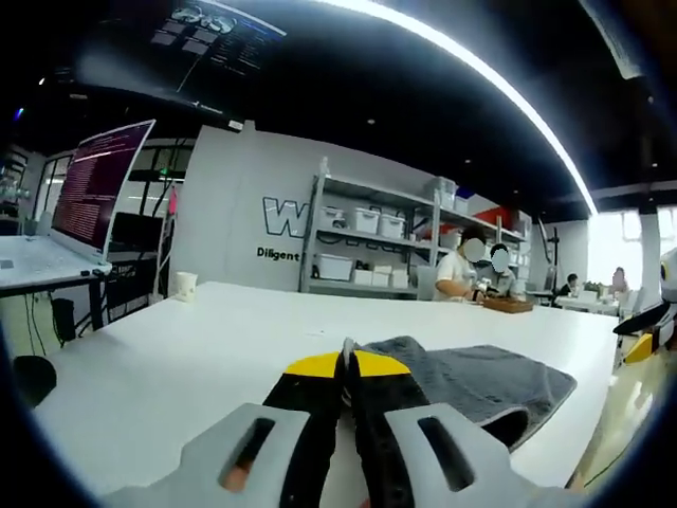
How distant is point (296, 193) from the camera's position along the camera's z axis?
2790 millimetres

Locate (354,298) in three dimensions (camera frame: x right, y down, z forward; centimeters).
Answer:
(6.9, 24.9, 120.3)

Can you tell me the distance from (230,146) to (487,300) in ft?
10.345

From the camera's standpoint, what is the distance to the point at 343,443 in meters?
0.164

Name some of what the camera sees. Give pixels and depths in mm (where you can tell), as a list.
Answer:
- tilted monitor [101,186]
- white cup [185,286]: 547 mm

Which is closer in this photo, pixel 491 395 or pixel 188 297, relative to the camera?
pixel 491 395

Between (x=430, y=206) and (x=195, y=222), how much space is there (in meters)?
2.987

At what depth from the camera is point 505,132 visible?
2.012m

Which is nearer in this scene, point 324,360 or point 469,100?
point 324,360

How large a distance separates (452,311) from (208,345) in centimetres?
109.7

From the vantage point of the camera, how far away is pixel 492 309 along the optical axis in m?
1.157

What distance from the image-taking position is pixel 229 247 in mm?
2481

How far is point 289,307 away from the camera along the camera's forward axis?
30.34 inches

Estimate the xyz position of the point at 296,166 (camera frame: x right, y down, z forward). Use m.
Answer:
(-0.606, -1.151, 2.786)

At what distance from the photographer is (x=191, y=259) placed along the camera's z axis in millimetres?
2245

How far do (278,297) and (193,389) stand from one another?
2.389 ft

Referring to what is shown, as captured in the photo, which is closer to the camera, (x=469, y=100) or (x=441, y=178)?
(x=469, y=100)

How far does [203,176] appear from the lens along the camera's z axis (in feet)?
7.479
